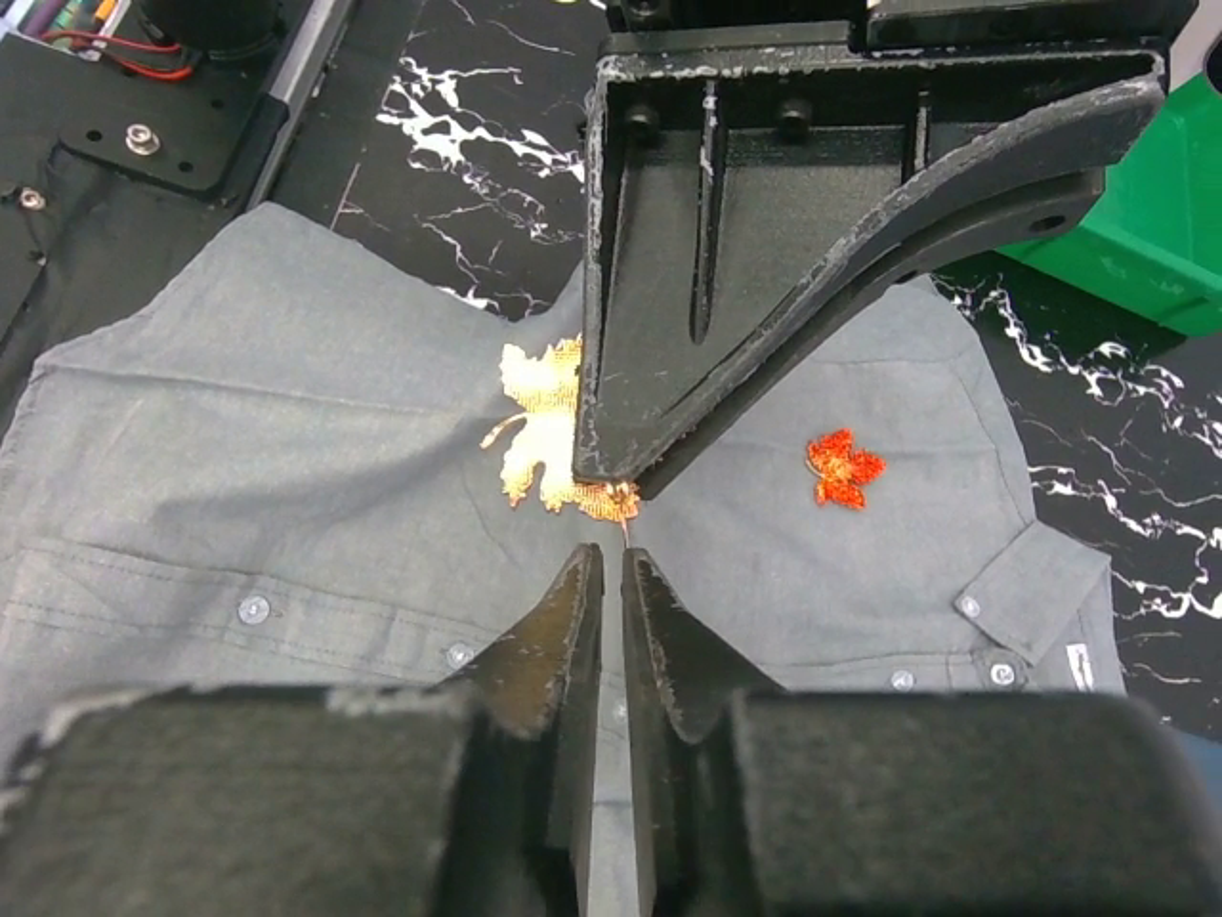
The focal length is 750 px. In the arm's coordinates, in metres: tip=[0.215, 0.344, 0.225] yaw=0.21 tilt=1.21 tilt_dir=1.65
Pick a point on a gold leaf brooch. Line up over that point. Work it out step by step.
Gold leaf brooch: pixel (539, 446)
Spot straight below the gripper: (464, 646)
Error right in the image ≈ -0.014 m (as if seen from straight overhead; perspective puts the point's pixel right of the landing spot)
Error up in the image ≈ 0.024 m
Image right, in the arm's axes = (cos(yaw), sin(yaw)) = (cos(0.21), sin(0.21)) = (0.978, 0.208)
Image up, in the arm's axes = (-sin(yaw), cos(yaw)) = (-0.208, 0.978)
Move = error right × image right + error up × image up = -0.014 × (0.978, 0.208) + 0.024 × (-0.208, 0.978) = (-0.019, 0.021) m
New position = tip + move = (0.215, 0.344) + (-0.019, 0.021) = (0.196, 0.365) m
Length of the move = √((-0.019)² + 0.021²) = 0.028 m
Lined up already (within 0.02 m)? 0.028 ≥ 0.02, so no
